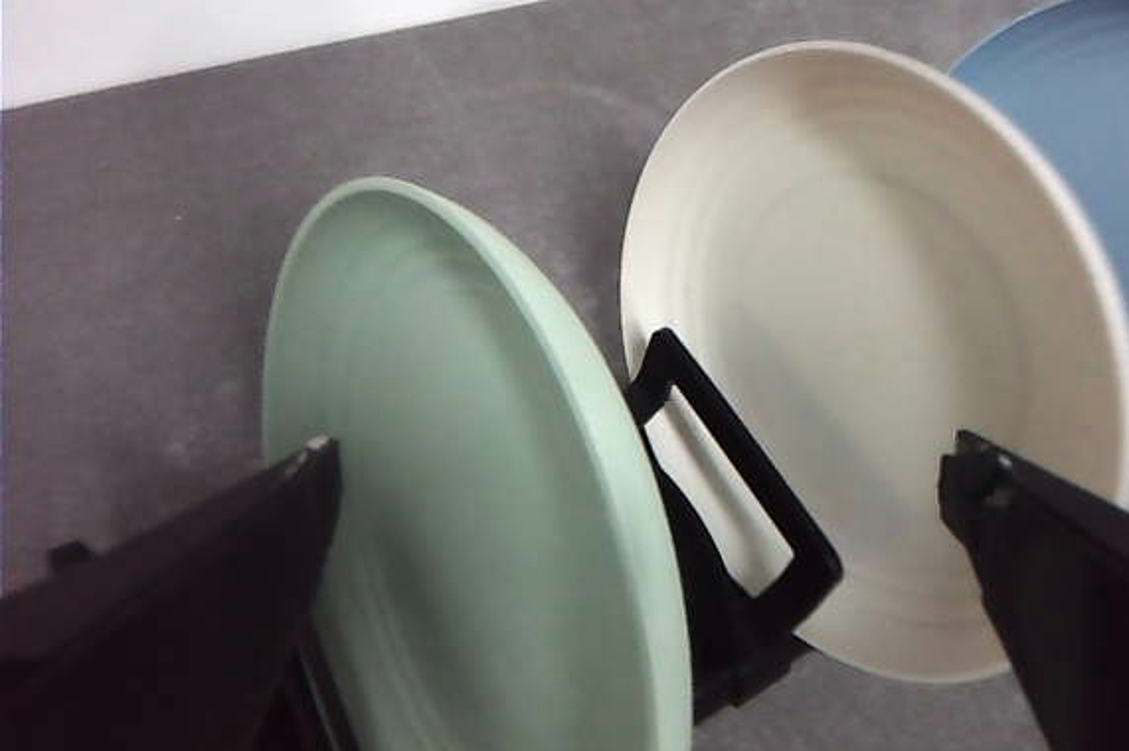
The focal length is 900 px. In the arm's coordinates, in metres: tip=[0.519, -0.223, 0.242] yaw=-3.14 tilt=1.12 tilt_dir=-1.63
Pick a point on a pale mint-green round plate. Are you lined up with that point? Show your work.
Pale mint-green round plate: at (503, 613)
Where the gripper would land if it went straight down: (617, 595)
Gap right in the image ≈ -0.023 m
Gap up in the image ≈ 0.027 m (as if seen from straight overhead; perspective puts the point's pixel below the landing spot)
Image right, in the arm's axes = (cos(yaw), sin(yaw)) = (cos(-3.14), sin(-3.14)) = (-1.000, -0.002)
Image up, in the arm's axes = (-sin(yaw), cos(yaw)) = (0.002, -1.000)
Move = gap right × image right + gap up × image up = -0.023 × (-1.000, -0.002) + 0.027 × (0.002, -1.000) = (0.023, -0.027) m
New position = tip + move = (0.519, -0.223) + (0.023, -0.027) = (0.542, -0.250) m
Distance to move = √(0.023² + (-0.027)²) = 0.035 m
Lined up (within 0.02 m)? 0.035 ≥ 0.02, so no
